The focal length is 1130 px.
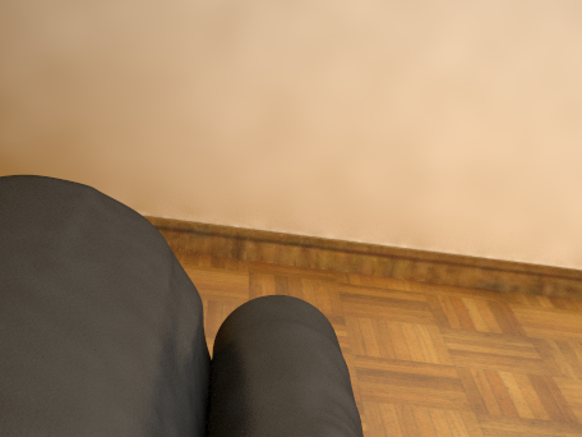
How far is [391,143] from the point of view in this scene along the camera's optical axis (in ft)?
10.9

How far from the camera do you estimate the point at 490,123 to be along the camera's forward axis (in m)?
3.31

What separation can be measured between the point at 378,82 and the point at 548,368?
96 cm

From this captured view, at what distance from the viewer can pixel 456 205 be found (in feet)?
11.1

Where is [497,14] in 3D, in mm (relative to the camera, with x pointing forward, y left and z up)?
(3217, -595, 588)

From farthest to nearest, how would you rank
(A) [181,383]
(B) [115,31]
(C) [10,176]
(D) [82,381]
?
(B) [115,31], (C) [10,176], (A) [181,383], (D) [82,381]

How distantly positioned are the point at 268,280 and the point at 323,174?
36 centimetres

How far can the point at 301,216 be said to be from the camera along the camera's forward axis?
3373 mm

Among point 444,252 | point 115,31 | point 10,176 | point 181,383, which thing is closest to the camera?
point 181,383

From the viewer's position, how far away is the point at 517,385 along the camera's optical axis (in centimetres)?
278

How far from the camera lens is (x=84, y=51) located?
3.21 m

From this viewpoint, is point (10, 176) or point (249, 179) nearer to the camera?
point (10, 176)

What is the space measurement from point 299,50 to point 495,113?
2.00 feet

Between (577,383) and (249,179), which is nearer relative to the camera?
(577,383)

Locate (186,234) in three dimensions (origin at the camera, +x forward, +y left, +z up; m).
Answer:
(3.37, 0.31, -0.05)

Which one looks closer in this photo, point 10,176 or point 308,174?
point 10,176

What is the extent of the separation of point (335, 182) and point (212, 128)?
0.39 m

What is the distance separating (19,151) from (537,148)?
152 cm

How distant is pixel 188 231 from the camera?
11.0ft

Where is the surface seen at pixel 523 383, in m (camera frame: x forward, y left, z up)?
(2.79, -0.58, -0.41)

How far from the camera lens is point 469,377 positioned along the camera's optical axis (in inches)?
110

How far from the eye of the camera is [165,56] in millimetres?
3219

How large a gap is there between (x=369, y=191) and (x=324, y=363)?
93.5 inches
